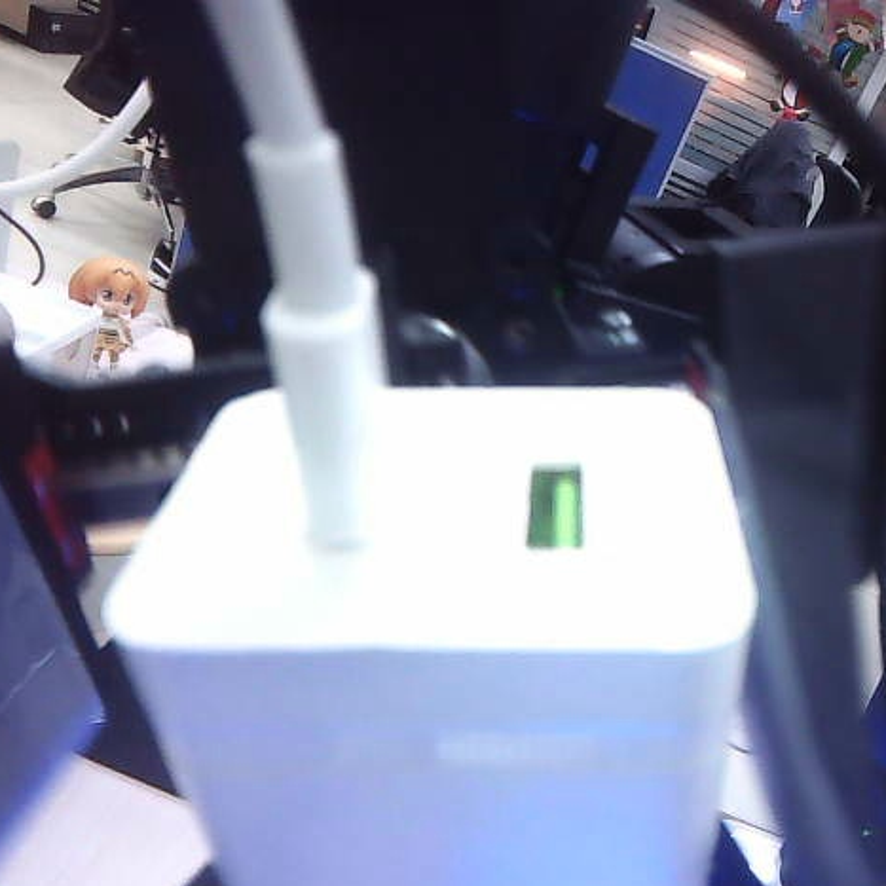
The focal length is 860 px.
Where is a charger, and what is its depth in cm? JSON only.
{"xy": [433, 644], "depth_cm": 5.3}
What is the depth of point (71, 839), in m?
0.423
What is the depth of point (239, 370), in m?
0.125
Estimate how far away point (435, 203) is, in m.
0.129
